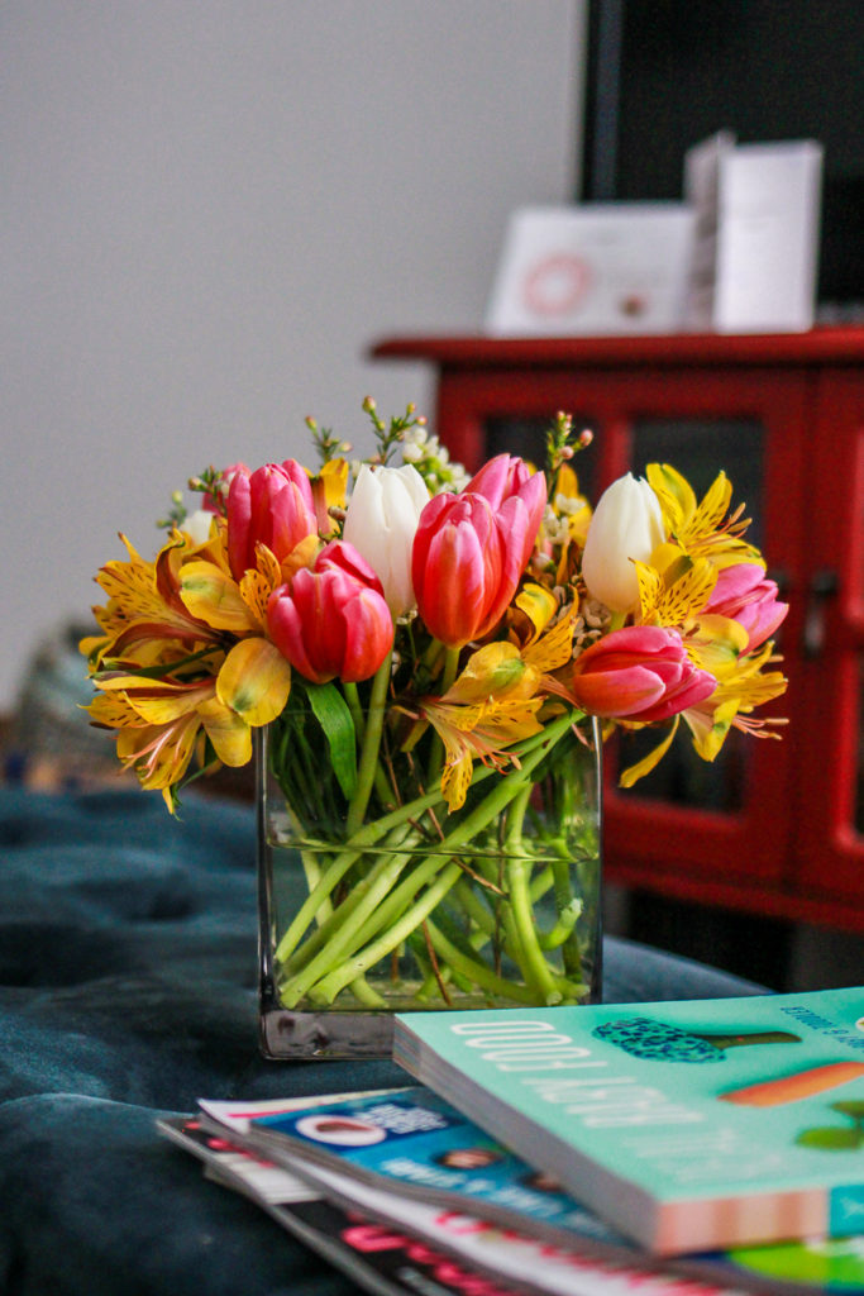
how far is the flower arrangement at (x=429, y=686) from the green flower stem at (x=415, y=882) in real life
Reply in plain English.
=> About 85 millimeters.
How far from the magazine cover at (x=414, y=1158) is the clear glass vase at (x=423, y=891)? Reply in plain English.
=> Approximately 188 millimeters.
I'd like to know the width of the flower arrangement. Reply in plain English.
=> Approximately 285 millimeters.
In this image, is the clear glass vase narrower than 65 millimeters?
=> No
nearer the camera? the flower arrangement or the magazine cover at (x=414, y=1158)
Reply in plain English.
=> The magazine cover is closer to the camera.
